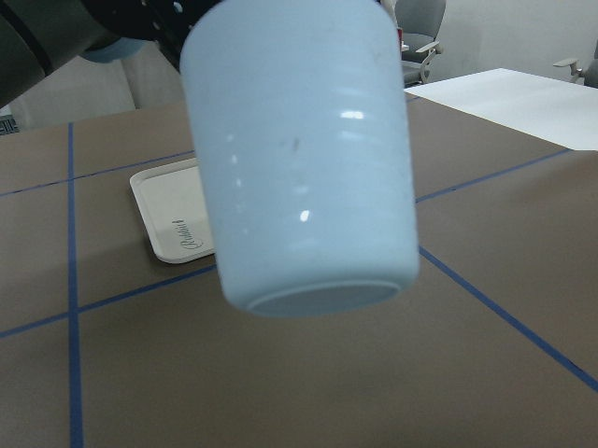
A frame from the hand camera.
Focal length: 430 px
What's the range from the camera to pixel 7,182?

Roughly 813 millimeters.

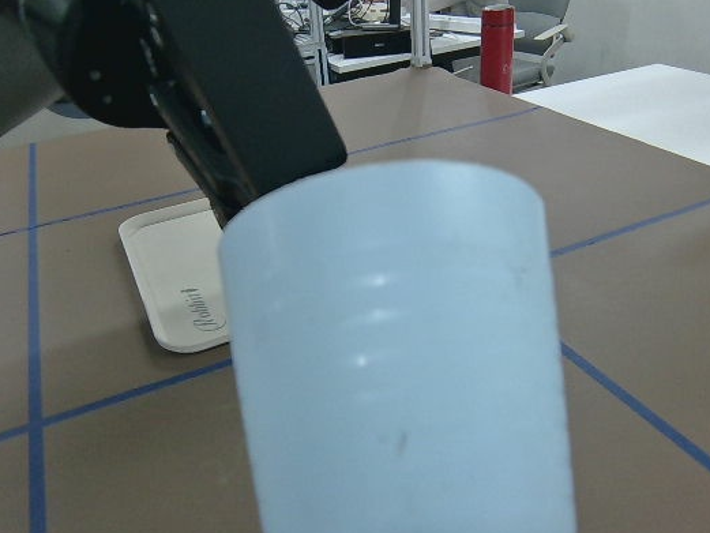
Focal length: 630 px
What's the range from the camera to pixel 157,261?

Roughly 697 millimeters.

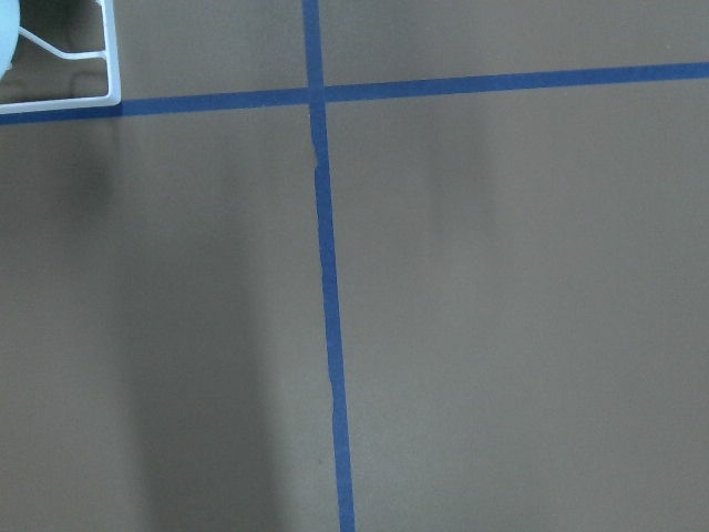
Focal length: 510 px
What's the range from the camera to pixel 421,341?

Roughly 331 millimeters.

